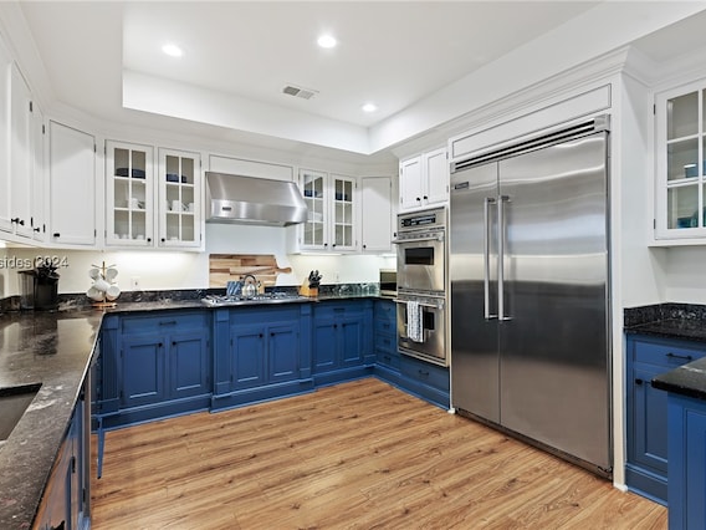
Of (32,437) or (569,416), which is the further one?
(569,416)

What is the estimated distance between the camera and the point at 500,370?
2996 millimetres

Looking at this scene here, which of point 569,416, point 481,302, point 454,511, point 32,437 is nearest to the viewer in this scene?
point 32,437

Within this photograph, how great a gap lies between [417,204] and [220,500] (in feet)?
9.39

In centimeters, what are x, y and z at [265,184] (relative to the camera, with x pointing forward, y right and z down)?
(414, -88, -81)

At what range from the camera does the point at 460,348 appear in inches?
132

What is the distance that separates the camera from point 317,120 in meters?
4.11

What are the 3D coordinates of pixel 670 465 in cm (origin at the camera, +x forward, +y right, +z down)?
(132, 106, 67)

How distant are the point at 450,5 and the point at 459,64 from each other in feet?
2.36

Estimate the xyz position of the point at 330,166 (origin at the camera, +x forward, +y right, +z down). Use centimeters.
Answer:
(469, -26, -114)

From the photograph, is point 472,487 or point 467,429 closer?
point 472,487

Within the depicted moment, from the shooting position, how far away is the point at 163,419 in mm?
3432

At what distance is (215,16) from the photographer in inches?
98.1

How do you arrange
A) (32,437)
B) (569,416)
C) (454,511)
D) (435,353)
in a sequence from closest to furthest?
(32,437), (454,511), (569,416), (435,353)

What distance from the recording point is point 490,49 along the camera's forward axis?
2820mm

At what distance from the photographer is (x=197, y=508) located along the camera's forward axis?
2.20 metres

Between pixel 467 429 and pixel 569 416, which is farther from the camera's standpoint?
pixel 467 429

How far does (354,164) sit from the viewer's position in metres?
4.86

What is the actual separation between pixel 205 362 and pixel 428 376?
2.03 metres

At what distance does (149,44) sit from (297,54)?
0.99m

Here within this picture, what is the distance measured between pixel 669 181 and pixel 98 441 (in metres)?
4.19

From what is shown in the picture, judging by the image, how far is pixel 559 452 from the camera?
2632 mm

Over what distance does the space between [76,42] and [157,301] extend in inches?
90.1
